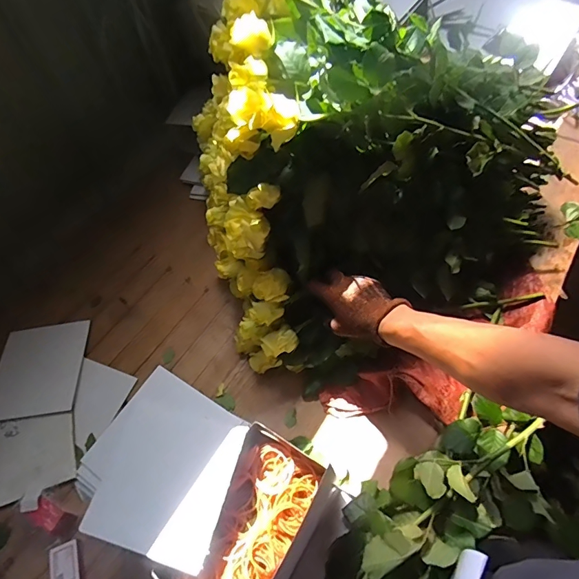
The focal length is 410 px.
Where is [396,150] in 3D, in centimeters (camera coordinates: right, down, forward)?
(13.9, -18.1, 53.5)

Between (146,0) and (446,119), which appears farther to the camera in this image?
(146,0)

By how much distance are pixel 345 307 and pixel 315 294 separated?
5.9 centimetres

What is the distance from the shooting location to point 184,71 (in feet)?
3.09

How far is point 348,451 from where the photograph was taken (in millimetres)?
601

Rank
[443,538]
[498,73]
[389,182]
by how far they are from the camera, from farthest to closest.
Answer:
[498,73] → [389,182] → [443,538]

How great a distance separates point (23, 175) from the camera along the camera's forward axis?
0.80 m

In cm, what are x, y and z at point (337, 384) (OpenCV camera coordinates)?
(7.7, 15.2, 64.7)

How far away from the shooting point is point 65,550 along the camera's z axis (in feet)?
1.82

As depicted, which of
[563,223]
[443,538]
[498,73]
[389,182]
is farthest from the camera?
[563,223]

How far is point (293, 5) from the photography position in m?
0.54

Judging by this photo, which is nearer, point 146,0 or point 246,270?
point 246,270

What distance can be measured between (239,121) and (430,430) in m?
0.51

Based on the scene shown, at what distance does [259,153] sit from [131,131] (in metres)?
0.56

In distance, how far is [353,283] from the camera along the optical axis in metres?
0.55

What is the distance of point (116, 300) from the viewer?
31.14 inches

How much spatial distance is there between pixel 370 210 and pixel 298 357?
247 millimetres

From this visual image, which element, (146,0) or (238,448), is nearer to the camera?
(238,448)

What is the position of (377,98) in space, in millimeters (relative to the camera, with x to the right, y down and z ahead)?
(112, -243, 526)

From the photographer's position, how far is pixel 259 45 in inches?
20.08

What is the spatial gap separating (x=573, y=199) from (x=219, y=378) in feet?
2.57

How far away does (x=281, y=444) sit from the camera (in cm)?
54.7

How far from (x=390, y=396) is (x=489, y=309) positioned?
0.778ft
